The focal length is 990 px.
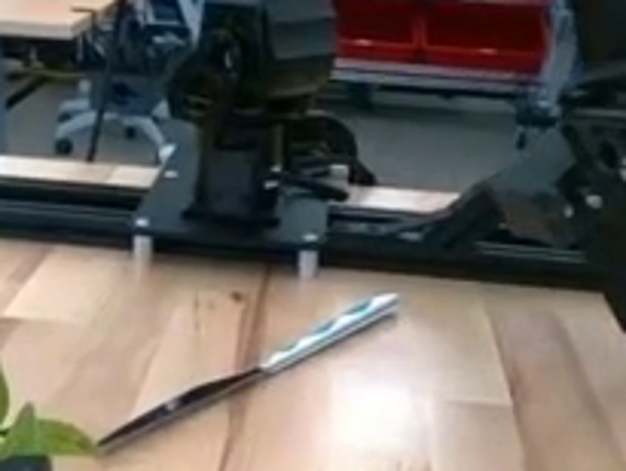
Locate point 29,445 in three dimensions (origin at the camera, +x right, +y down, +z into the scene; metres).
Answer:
(-0.060, 0.044, 0.203)

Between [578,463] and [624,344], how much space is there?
147 millimetres

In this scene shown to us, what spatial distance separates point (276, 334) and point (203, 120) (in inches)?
6.39

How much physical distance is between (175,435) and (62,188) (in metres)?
0.316

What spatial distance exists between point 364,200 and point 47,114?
2.742m

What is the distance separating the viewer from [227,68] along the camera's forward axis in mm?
617

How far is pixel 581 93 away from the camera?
47.2 centimetres

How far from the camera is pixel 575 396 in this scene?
0.511 m

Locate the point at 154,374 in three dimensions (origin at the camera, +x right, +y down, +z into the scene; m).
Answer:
(-0.080, 0.070, 0.493)

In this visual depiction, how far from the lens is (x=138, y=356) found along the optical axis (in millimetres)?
509

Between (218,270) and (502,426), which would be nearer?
(502,426)

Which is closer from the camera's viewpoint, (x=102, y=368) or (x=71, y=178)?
(x=102, y=368)

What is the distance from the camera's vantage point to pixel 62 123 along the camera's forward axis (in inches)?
125.75

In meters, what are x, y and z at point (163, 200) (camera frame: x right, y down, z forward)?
(-0.101, -0.022, 0.666)

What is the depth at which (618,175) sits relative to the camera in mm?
458

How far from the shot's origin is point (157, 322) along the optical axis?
0.551 meters

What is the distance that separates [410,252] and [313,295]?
78mm

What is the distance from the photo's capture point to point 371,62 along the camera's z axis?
4183mm

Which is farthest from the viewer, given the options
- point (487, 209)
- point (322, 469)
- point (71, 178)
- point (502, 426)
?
point (71, 178)

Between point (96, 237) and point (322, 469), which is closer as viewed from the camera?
point (322, 469)

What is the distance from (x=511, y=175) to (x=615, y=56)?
2.77 inches

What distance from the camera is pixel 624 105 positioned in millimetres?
461

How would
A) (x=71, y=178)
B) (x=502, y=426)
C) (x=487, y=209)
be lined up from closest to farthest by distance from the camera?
(x=502, y=426) < (x=487, y=209) < (x=71, y=178)
